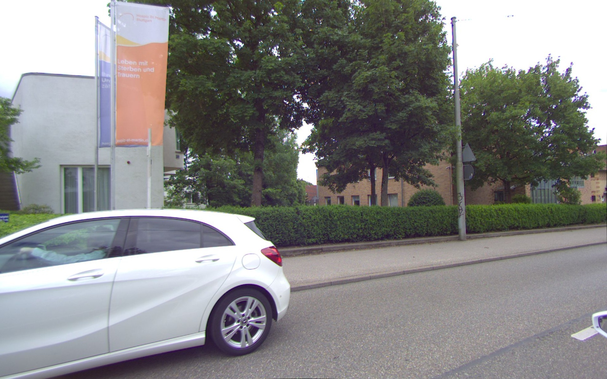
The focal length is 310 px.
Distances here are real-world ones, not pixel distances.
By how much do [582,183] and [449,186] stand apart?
34696mm

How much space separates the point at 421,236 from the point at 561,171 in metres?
13.8

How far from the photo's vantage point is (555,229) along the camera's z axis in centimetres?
1725

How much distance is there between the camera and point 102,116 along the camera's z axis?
10.0m

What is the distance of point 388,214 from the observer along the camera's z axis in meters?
11.6

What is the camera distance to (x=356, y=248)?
10.2 metres

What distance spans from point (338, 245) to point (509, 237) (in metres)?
8.65

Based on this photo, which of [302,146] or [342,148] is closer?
[342,148]

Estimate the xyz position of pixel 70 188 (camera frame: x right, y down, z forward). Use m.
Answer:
(-11.76, -0.18, 15.52)

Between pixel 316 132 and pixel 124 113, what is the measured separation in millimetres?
12071

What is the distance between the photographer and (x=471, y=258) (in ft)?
27.5

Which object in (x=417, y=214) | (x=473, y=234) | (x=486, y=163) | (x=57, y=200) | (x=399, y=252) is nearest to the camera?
(x=399, y=252)

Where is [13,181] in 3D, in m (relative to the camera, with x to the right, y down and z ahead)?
(-16.72, -0.55, 17.82)

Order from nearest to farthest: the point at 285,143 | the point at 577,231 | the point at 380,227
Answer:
the point at 380,227 → the point at 577,231 → the point at 285,143

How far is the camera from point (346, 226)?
10548 mm

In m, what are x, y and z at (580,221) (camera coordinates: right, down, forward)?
(18.16, 1.89, 20.56)

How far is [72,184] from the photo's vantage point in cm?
1554

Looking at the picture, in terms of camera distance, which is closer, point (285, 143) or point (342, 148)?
point (342, 148)

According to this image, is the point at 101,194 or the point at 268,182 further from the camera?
the point at 268,182

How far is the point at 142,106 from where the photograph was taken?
867 centimetres

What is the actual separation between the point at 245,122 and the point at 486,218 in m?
12.1

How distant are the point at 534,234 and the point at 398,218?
766 cm

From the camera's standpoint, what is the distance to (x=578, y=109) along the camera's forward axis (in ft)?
65.3
